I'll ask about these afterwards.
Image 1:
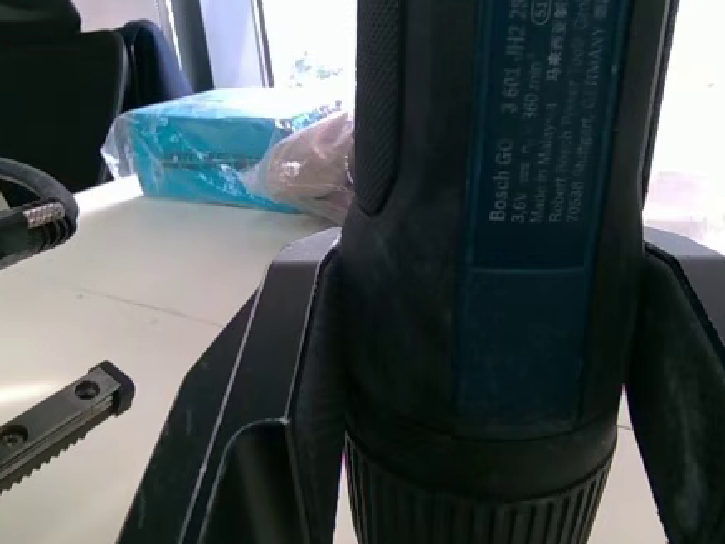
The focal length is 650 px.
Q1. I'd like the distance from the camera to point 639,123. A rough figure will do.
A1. 0.06 m

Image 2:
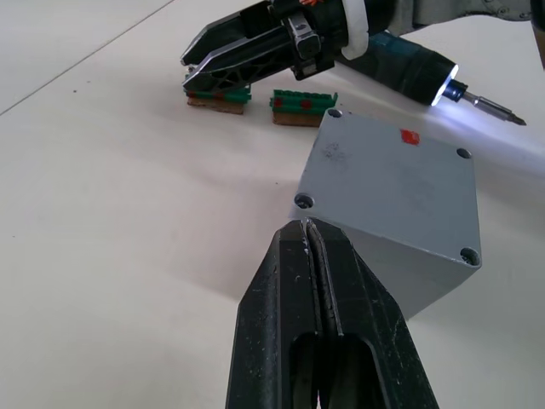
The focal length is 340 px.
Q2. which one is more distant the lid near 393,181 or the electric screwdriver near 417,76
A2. the electric screwdriver

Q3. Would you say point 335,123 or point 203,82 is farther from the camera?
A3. point 203,82

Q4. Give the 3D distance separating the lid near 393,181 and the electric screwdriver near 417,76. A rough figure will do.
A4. 0.17 m

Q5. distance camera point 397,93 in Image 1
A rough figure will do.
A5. 0.07 m

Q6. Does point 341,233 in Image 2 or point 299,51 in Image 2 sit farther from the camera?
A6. point 299,51 in Image 2

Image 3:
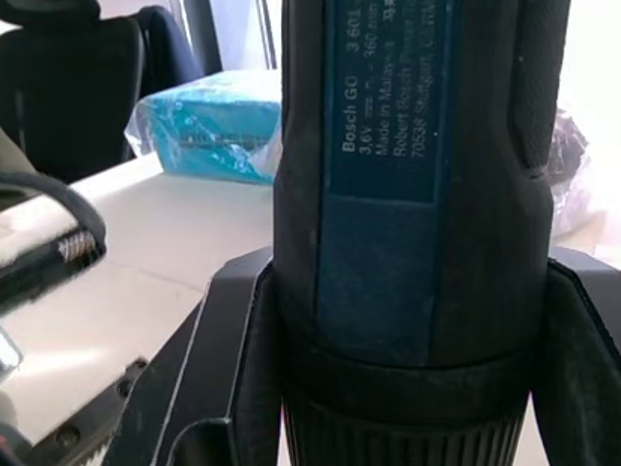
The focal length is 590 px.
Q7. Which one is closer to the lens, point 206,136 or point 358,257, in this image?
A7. point 358,257

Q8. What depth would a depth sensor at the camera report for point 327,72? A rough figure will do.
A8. 0.06 m

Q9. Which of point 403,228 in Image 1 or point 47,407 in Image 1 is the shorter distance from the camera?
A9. point 403,228 in Image 1

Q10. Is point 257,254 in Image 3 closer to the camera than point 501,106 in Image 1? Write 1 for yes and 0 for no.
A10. 0

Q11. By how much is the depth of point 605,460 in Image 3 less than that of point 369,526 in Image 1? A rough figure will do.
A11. 0.03 m

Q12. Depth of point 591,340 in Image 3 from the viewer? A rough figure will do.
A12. 0.07 m

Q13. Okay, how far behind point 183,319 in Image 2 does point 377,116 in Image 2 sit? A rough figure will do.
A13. 0.12 m

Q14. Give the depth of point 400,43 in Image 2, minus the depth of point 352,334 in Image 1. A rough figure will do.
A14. 0.19 m

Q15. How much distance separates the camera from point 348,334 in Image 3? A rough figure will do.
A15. 0.07 m

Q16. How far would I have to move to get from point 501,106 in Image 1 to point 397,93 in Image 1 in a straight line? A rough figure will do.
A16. 0.01 m

